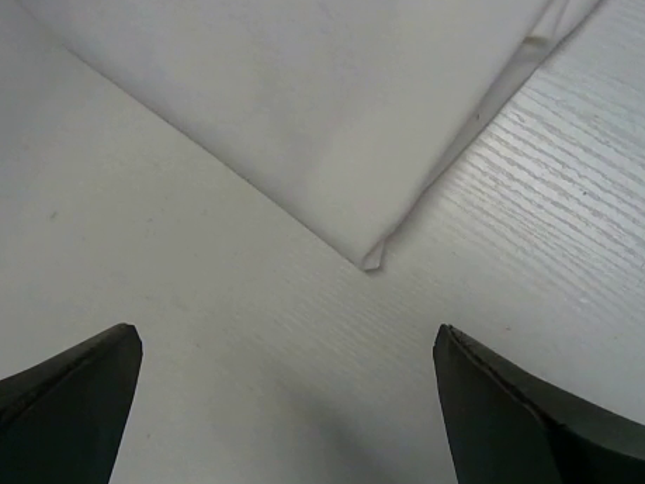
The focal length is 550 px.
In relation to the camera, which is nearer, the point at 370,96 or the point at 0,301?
the point at 370,96

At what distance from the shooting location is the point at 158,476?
0.30m

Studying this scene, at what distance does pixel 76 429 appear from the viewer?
0.10 meters

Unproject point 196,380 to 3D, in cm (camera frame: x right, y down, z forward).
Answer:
(-6.9, 7.6, 29.5)

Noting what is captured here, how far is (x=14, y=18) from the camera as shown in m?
0.35

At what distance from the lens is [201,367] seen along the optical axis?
0.29 m

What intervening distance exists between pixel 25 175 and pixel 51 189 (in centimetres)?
2.2

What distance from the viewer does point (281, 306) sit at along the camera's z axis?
281 millimetres

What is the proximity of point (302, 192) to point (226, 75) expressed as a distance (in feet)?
0.25

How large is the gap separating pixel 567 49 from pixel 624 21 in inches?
0.94

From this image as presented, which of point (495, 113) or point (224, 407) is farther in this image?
point (224, 407)

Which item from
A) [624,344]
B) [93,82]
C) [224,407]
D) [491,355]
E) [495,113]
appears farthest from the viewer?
[93,82]

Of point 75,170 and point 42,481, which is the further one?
point 75,170

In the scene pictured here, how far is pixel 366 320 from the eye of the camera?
26.7 centimetres

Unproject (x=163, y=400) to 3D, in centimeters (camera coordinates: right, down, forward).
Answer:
(-8.9, 8.9, 30.1)

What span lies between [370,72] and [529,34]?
0.07 metres

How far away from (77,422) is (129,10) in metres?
0.28

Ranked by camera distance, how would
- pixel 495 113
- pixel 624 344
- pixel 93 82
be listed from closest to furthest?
pixel 624 344
pixel 495 113
pixel 93 82

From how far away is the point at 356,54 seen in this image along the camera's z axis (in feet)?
0.90

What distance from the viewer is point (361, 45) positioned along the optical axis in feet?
0.90

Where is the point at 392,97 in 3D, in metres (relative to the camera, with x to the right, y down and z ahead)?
(0.033, -0.068, 0.268)

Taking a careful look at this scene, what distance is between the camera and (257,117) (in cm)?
29.0

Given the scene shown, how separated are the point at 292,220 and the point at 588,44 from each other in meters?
0.15
